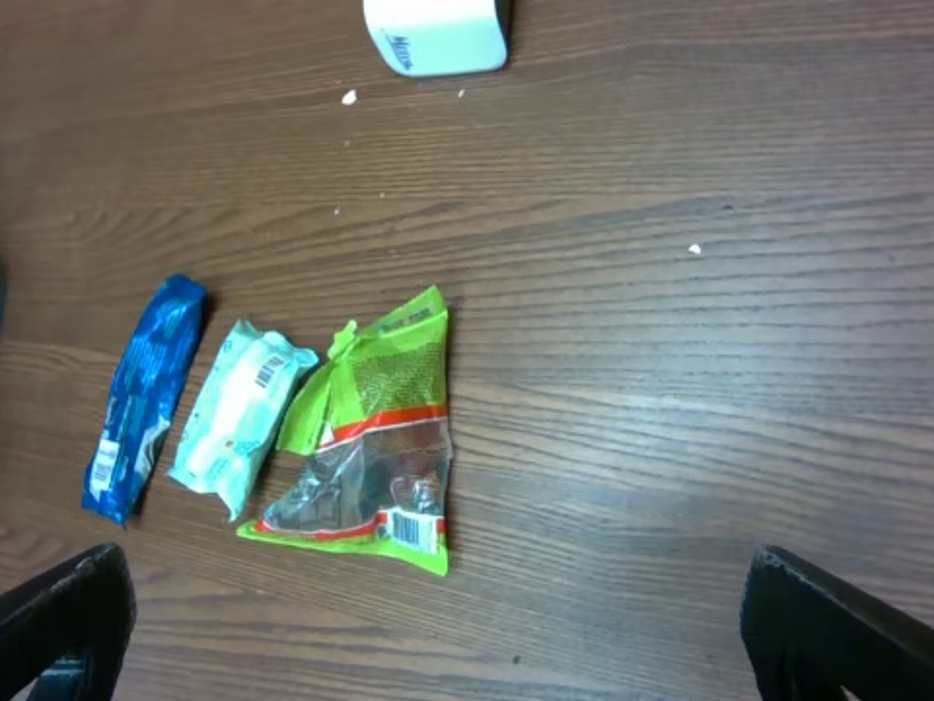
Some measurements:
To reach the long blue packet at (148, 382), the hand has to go left.
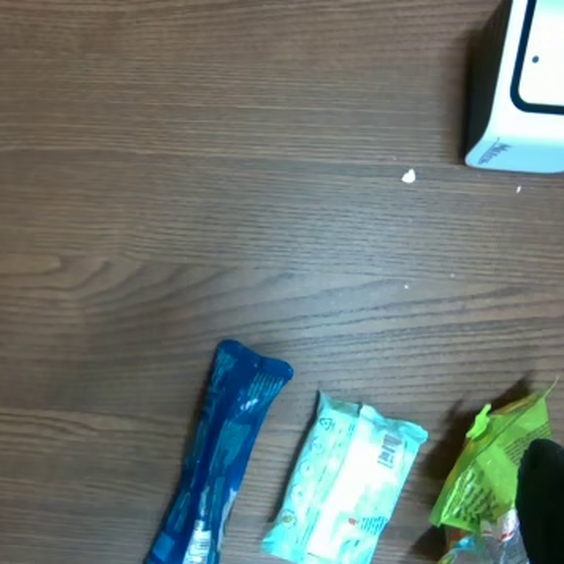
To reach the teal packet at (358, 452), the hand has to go right.
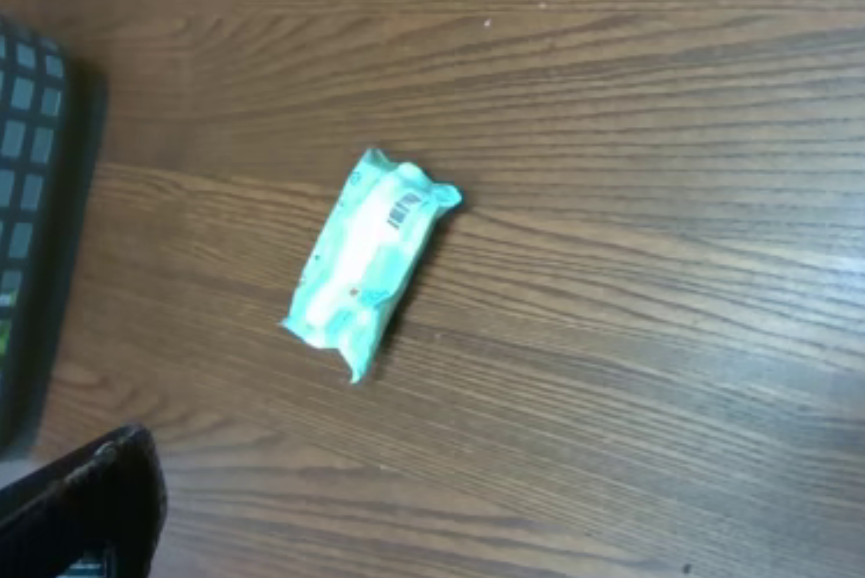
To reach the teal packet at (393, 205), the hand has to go left.
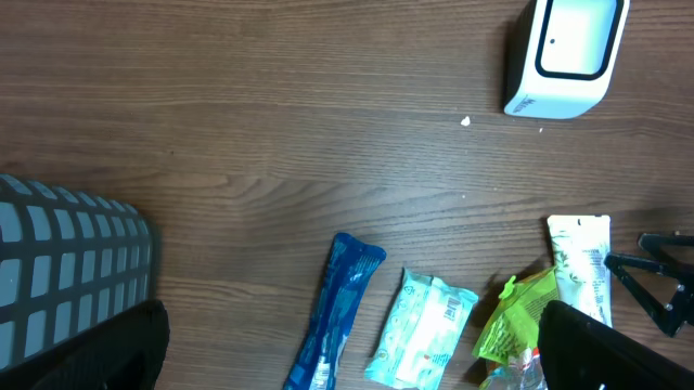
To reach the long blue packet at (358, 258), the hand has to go right.
